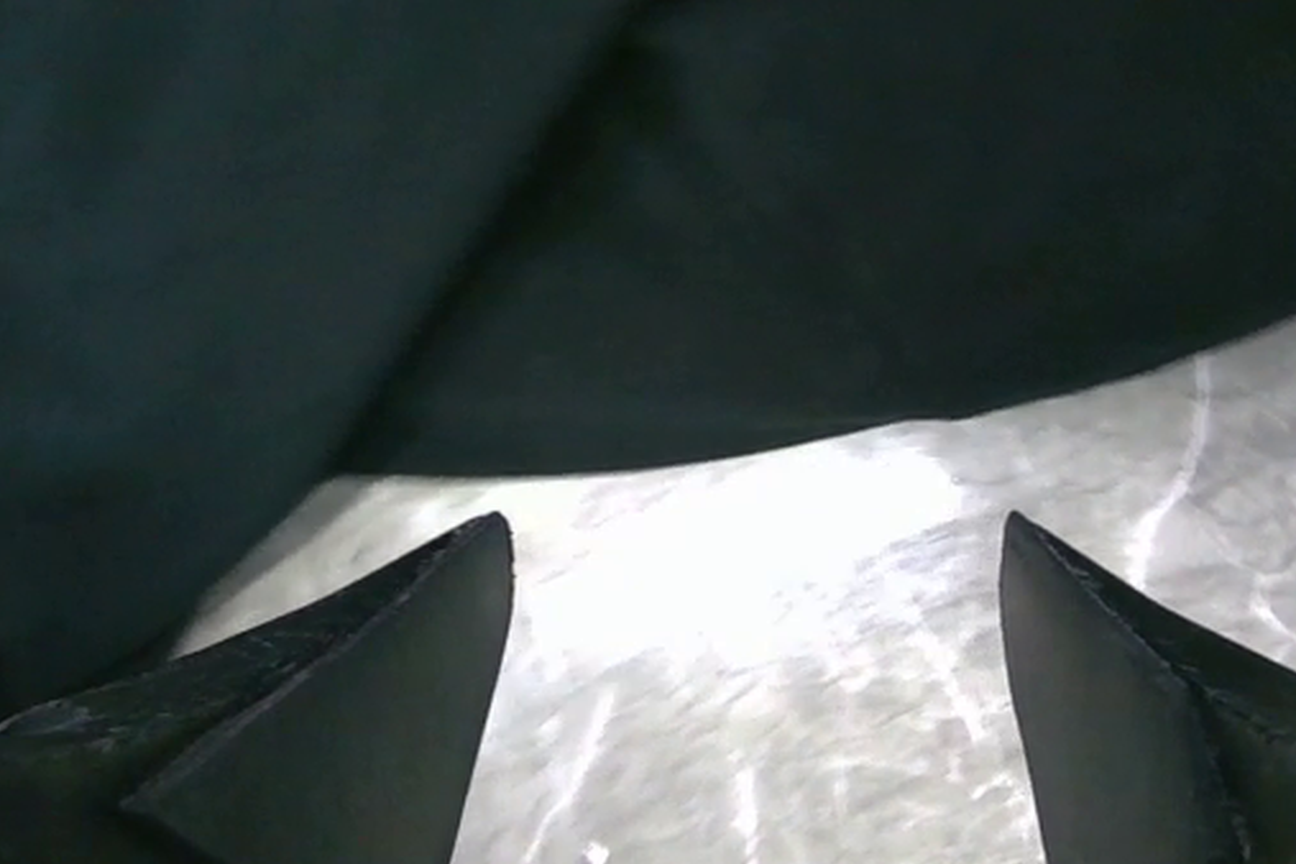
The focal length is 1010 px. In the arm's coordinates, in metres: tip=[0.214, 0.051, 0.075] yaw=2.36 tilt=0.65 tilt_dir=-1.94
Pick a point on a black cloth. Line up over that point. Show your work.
Black cloth: at (939, 121)
Where the gripper would land: (867, 416)
Error right in the image ≈ 0.015 m
Error up in the image ≈ 0.060 m
Image right, in the arm's axes = (cos(yaw), sin(yaw)) = (cos(2.36), sin(2.36)) = (-0.710, 0.704)
Image up, in the arm's axes = (-sin(yaw), cos(yaw)) = (-0.704, -0.710)
Move = error right · image right + error up · image up = 0.015 · (-0.710, 0.704) + 0.060 · (-0.704, -0.710) = (-0.053, -0.032) m
Goal = tip + move = (0.214, 0.051) + (-0.053, -0.032) = (0.161, 0.019) m
Distance to move = √((-0.053)² + (-0.032)²) = 0.062 m
Lined up to begin with (within 0.02 m)? 0.062 ≥ 0.02, so no
